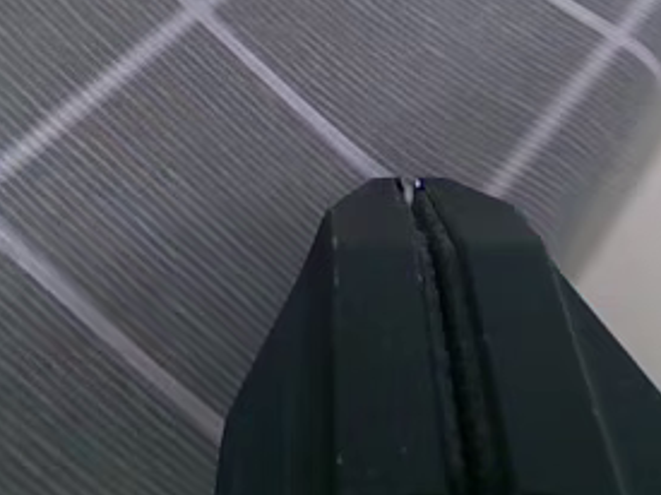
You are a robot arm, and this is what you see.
Measured from the camera, the closer of the spot at pixel column 417, row 1 and the spot at pixel column 111, row 352 is the spot at pixel column 111, row 352.
Measured from the camera, the closer of the spot at pixel column 573, row 320 and the spot at pixel column 143, row 174 is the spot at pixel column 573, row 320.
Relative to the camera, the spot at pixel column 200, row 56 sits at a depth of 10.2 cm.
The spot at pixel column 159, row 106 is at a depth of 9.8 cm.
The estimated depth of the spot at pixel column 78, row 135 from the camera is 9.4 cm.
